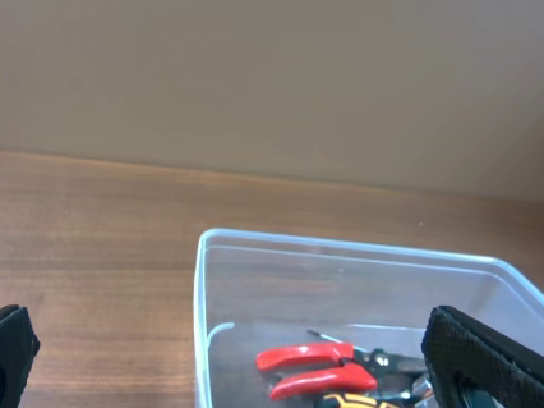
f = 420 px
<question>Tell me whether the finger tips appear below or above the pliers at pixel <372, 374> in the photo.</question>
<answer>Above</answer>
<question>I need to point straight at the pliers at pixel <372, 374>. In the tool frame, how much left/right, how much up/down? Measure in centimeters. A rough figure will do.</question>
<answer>Right 12 cm, down 23 cm</answer>
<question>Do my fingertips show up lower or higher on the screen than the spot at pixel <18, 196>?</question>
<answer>Lower</answer>
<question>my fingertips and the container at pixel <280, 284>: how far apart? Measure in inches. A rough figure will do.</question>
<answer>About 12 in</answer>
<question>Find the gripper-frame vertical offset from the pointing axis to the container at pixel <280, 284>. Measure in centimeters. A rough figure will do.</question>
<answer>Down 19 cm</answer>
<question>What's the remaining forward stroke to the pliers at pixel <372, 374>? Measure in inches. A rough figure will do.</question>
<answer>About 7 in</answer>
